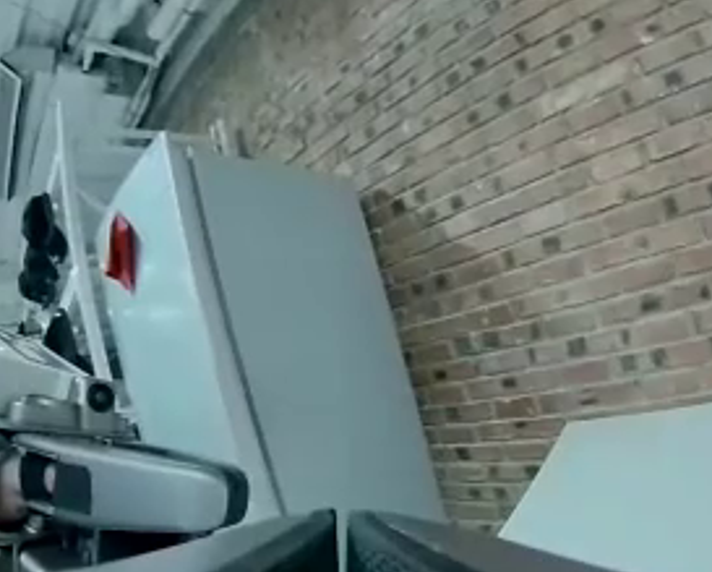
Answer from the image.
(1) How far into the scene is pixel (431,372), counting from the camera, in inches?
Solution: 45
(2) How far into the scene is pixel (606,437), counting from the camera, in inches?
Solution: 29
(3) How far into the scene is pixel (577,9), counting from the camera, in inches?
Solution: 31
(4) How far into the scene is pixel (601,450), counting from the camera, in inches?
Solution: 27
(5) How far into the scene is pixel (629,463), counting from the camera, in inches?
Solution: 24
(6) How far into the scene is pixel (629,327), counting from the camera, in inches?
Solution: 32
